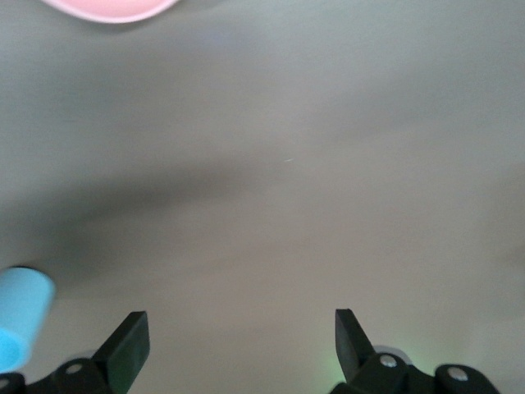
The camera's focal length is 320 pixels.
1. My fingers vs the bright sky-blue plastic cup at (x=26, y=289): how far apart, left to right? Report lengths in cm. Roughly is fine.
24 left
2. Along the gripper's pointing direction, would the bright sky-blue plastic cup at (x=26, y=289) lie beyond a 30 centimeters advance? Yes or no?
No.
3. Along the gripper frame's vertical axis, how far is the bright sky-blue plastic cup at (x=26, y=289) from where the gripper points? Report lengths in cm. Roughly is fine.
6 down
